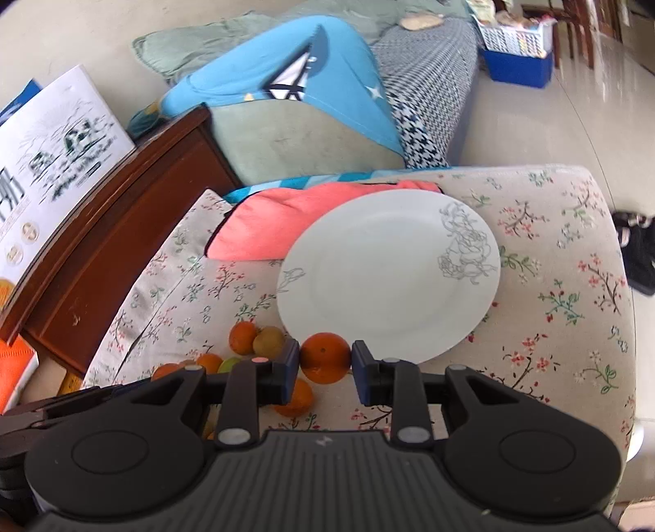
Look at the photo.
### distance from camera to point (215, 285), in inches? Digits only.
14.4

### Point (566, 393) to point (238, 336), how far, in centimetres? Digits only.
26.9

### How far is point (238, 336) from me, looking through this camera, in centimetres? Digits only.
26.2

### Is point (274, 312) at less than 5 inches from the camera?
Nope.

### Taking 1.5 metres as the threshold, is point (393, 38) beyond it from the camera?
Nope.

